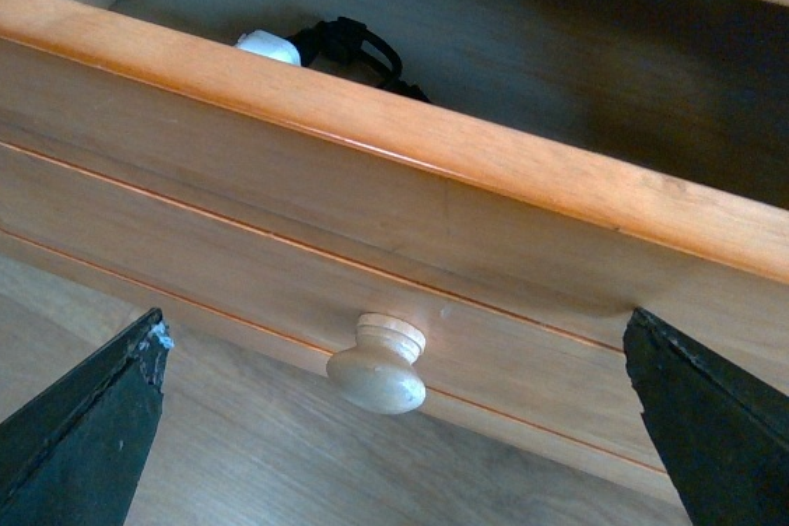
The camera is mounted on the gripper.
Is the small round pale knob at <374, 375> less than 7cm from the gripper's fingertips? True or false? true
